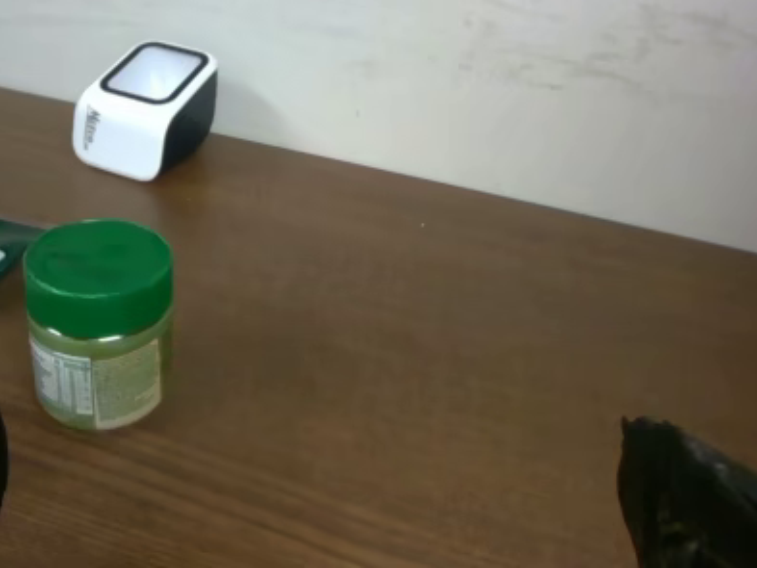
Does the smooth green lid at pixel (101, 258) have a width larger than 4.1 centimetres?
Yes.
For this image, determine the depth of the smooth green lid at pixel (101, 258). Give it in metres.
About 0.283 metres.
